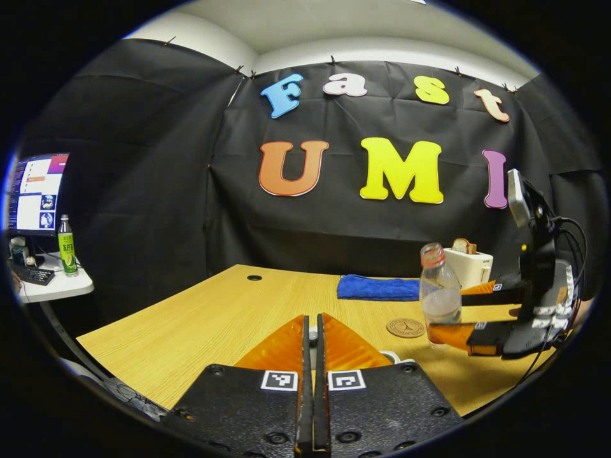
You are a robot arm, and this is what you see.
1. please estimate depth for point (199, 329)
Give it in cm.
Depth: 31.2 centimeters.
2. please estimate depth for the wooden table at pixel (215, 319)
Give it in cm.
Depth: 36.6 centimeters.
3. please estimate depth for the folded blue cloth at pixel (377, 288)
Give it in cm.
Depth: 57.7 centimeters.
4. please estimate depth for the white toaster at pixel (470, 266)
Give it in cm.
Depth: 46.8 centimeters.
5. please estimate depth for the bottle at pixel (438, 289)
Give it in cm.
Depth: 18.9 centimeters.
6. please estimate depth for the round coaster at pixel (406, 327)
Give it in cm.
Depth: 35.5 centimeters.
